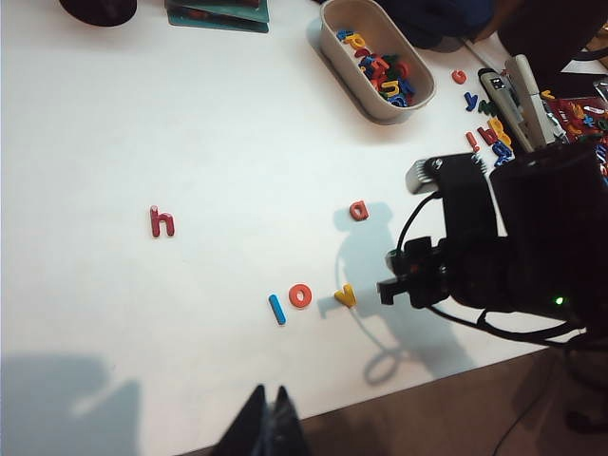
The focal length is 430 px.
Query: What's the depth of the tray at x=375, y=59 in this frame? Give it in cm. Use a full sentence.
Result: Measured from the camera, the tray at x=375, y=59 is 61 centimeters away.
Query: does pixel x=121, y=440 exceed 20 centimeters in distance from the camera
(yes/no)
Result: Yes
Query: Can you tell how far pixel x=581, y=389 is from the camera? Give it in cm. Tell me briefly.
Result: The camera's distance to pixel x=581, y=389 comes out to 141 centimeters.
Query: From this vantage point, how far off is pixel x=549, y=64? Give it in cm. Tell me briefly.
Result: The camera is separated from pixel x=549, y=64 by 77 centimeters.
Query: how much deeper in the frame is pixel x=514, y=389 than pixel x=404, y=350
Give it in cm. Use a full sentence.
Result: The camera's distance to pixel x=514, y=389 is greater than its distance to pixel x=404, y=350 by 84 centimeters.
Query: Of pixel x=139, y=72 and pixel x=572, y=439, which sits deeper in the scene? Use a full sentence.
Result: Between pixel x=139, y=72 and pixel x=572, y=439, the greater distance from the camera belongs to pixel x=572, y=439.
